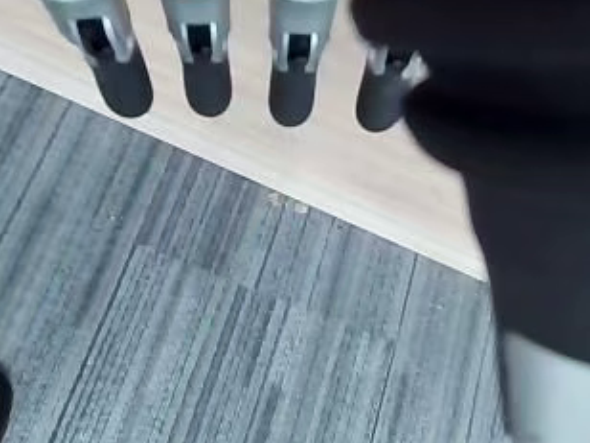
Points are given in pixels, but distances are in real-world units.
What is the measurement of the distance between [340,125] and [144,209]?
0.741 feet

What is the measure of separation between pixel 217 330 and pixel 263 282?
7.1cm

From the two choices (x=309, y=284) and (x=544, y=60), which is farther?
(x=309, y=284)

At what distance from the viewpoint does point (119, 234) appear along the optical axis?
22.79 inches

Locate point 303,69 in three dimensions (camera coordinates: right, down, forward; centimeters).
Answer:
(0.2, -4.2, 15.9)

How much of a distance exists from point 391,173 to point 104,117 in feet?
1.022

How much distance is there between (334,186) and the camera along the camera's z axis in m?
0.618

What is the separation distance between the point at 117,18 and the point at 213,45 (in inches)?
1.77

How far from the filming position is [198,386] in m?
0.576

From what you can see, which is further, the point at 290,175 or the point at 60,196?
the point at 290,175

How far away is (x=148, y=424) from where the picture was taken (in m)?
0.551

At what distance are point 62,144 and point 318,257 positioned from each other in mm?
295

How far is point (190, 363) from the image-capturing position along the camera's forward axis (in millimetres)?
577

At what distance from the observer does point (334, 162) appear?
2.022ft

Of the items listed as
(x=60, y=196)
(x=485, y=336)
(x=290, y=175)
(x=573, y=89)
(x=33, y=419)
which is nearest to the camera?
(x=573, y=89)

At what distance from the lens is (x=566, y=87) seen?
41 mm

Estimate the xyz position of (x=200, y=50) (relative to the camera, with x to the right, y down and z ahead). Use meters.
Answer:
(-0.026, -0.047, 0.159)

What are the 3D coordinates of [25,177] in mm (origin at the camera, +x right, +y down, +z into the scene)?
(-261, -43, 558)

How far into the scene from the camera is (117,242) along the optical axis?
57.6cm

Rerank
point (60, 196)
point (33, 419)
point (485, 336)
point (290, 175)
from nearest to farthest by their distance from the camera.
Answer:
point (33, 419), point (60, 196), point (290, 175), point (485, 336)

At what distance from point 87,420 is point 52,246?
0.546ft

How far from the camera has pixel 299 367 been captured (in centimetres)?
61.7

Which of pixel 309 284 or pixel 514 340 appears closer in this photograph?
pixel 514 340
